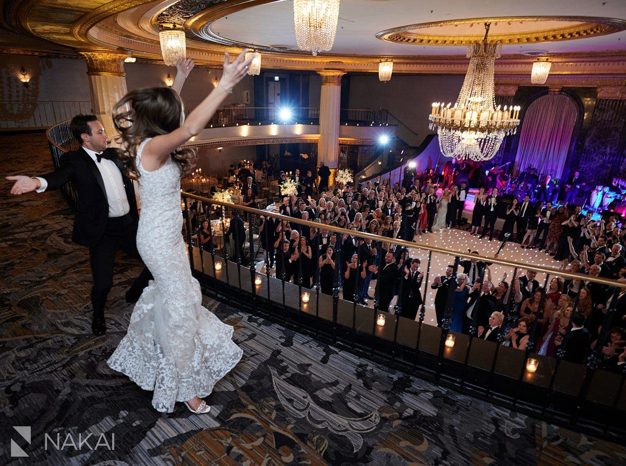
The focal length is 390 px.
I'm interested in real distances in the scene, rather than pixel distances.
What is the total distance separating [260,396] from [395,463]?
908mm

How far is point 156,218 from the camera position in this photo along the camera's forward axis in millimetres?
1975

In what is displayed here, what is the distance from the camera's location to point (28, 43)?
10.9 metres

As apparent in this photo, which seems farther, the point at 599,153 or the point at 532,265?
the point at 599,153

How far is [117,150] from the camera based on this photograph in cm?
234

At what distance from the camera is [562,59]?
10.1m

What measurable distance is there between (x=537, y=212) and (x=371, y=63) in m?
7.00

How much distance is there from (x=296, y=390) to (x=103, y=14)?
201 inches

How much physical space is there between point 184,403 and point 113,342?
0.84m

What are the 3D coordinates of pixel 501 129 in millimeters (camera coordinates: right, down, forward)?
(3225, -1771, 6621)

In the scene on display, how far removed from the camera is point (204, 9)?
5.93 m

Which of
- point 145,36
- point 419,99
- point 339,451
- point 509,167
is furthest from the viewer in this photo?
point 419,99

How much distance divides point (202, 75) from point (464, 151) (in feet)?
51.7

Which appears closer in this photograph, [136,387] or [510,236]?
[136,387]

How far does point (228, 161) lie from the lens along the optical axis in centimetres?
2094

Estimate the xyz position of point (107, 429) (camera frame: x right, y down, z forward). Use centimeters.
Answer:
(-116, 111, 219)

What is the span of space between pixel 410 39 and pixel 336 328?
25.7 ft

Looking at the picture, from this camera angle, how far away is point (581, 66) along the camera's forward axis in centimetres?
1034

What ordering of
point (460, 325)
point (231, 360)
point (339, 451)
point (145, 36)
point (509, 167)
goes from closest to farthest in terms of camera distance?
point (339, 451) → point (231, 360) → point (460, 325) → point (145, 36) → point (509, 167)

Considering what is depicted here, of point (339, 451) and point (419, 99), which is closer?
point (339, 451)

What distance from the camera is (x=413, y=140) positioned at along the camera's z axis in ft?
67.7

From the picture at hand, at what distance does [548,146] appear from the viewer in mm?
15008

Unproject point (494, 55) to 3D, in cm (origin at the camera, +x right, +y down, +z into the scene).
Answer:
(315, -307, 668)
